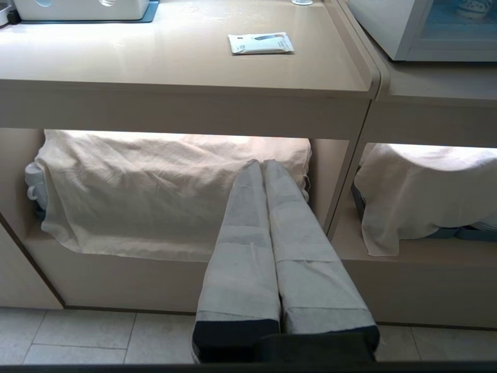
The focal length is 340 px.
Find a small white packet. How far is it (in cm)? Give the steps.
Position in the image: (254, 43)
Edges: (230, 45), (290, 42)
Span in pixels = √((290 - 230)² + (45 - 42)²) = 60 px
True span ≈ 12.1 cm
Distance from the camera = focal length · true span / span in pixels = 340 · 12.1 / 60 = 68.6 cm
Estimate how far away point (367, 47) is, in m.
0.621
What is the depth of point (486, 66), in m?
0.625
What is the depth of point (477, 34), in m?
0.600
